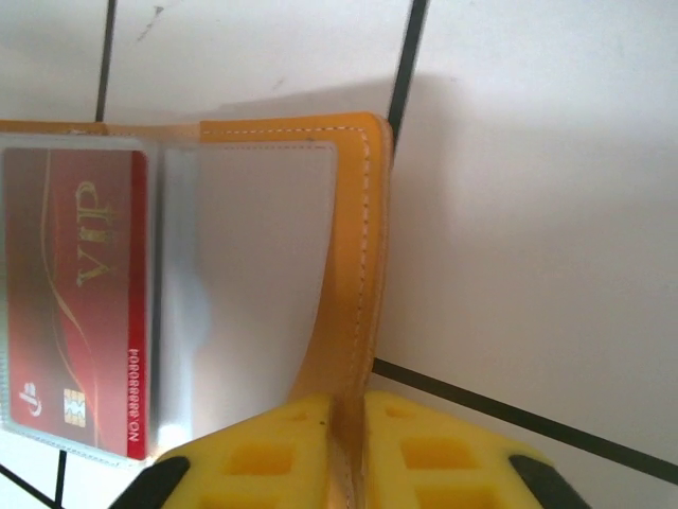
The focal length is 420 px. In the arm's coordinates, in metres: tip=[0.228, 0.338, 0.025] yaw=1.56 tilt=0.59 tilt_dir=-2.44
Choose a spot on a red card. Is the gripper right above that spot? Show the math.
Red card: at (76, 232)
Spot straight below the gripper: (349, 412)
Error right in the picture ≈ -0.077 m
Error up in the picture ≈ 0.042 m
Picture right, in the arm's axes = (cos(yaw), sin(yaw)) = (cos(1.56), sin(1.56)) = (0.011, 1.000)
Picture up, in the arm's axes = (-sin(yaw), cos(yaw)) = (-1.000, 0.011)
Move = error right × picture right + error up × picture up = -0.077 × (0.011, 1.000) + 0.042 × (-1.000, 0.011) = (-0.043, -0.077) m
Goal = tip + move = (0.228, 0.338) + (-0.043, -0.077) = (0.185, 0.261) m
Distance to move = √((-0.043)² + (-0.077)²) = 0.088 m
Lined up (within 0.02 m)? 0.088 ≥ 0.02, so no
